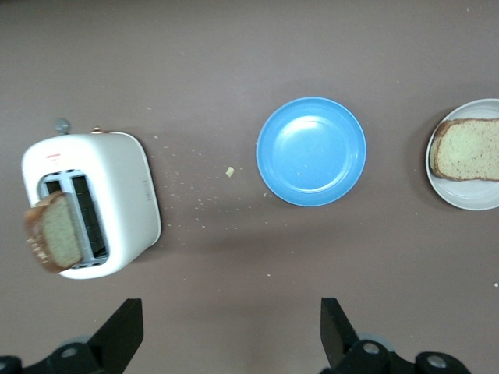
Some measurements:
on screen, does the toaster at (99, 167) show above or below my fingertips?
above
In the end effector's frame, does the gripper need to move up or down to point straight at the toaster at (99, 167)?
up
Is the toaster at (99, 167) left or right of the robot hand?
left
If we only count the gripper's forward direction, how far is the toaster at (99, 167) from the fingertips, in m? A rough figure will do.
0.28 metres
